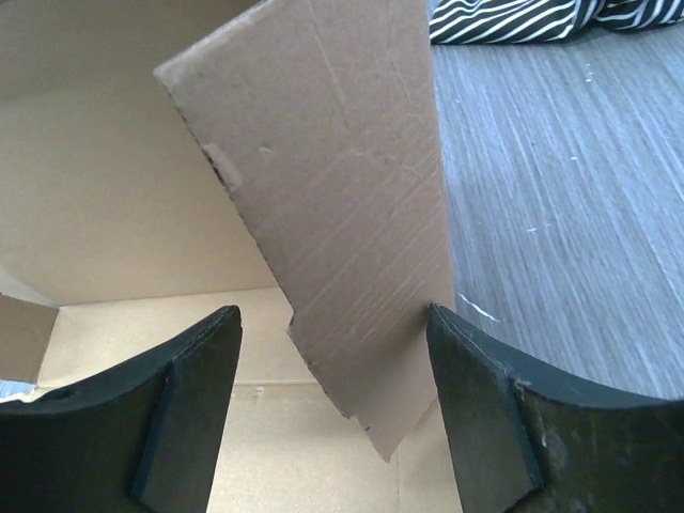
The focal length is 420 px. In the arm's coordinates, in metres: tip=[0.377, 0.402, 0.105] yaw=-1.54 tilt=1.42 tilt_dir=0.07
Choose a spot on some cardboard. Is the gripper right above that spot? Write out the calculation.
Cardboard: pixel (305, 100)
Where the gripper would land: (370, 378)
Gap right in the image ~ 0.016 m (as if seen from straight overhead; perspective puts the point's pixel left of the landing spot)
Gap up in the image ~ 0.005 m
Image right, in the arm's axes = (cos(yaw), sin(yaw)) = (cos(-1.54), sin(-1.54)) = (0.031, -1.000)
Image up, in the arm's axes = (-sin(yaw), cos(yaw)) = (1.000, 0.031)
Move = gap right * image right + gap up * image up = 0.016 * (0.031, -1.000) + 0.005 * (1.000, 0.031) = (0.005, -0.016) m
Target = tip + move = (0.377, 0.402) + (0.005, -0.016) = (0.382, 0.386) m
Length of the move = sqrt(0.005**2 + (-0.016)**2) = 0.017 m
Lined up (within 0.02 m)? 0.017 < 0.02, so yes
